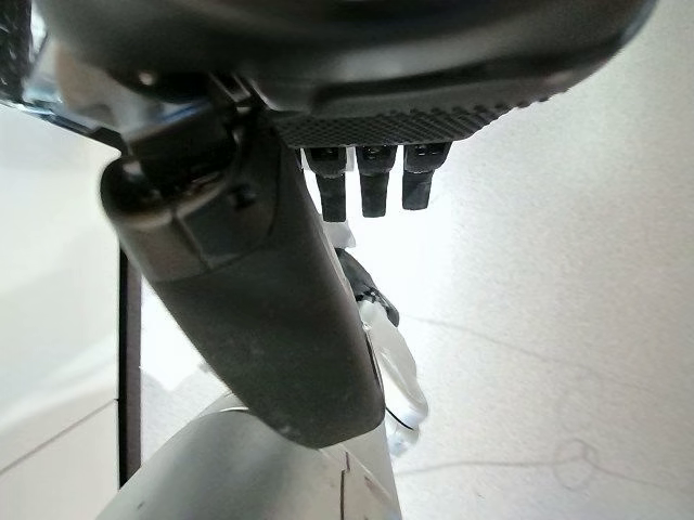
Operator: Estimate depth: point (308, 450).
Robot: It's 5.1 inches away.
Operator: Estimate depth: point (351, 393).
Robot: It's 3.4 inches away.
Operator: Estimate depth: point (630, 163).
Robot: It's 24.8 inches away.
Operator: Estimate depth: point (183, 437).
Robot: It's 5.4 inches away.
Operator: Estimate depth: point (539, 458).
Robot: It's 26.9 inches away.
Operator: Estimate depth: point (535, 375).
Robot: It's 26.4 inches away.
